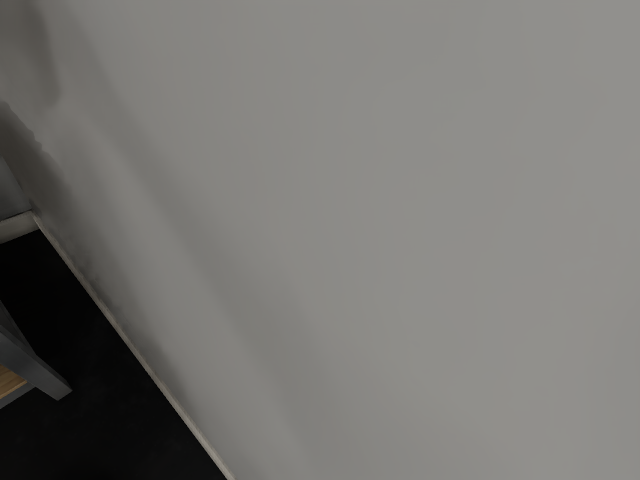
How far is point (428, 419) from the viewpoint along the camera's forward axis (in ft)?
0.552

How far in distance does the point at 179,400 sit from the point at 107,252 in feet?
2.020

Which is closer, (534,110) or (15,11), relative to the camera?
(534,110)

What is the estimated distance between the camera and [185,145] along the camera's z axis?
202 mm

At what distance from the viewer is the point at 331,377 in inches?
8.68

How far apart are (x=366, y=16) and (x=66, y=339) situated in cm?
140.1

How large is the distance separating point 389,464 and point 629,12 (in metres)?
0.251

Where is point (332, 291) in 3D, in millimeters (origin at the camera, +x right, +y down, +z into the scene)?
(6, 26, 171)

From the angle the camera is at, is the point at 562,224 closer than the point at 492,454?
Yes

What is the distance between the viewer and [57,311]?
3.842 ft

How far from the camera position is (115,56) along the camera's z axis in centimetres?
20.8

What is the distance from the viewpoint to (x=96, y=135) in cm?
30.9

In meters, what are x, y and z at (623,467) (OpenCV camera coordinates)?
(0.096, 0.072, 0.107)

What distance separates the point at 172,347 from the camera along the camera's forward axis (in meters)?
0.607

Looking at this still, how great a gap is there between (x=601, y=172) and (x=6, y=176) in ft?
4.955

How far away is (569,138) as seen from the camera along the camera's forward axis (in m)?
0.076

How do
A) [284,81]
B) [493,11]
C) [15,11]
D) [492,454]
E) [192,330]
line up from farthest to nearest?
[192,330], [15,11], [492,454], [284,81], [493,11]

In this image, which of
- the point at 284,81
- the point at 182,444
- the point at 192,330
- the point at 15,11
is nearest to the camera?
the point at 284,81

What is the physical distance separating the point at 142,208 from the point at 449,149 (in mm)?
305

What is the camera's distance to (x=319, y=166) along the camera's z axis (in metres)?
0.134

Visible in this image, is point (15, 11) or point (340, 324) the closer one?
point (340, 324)

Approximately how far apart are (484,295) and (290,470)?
1.445 feet

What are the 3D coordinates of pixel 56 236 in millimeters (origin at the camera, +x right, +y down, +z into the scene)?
(-883, -12, 1138)
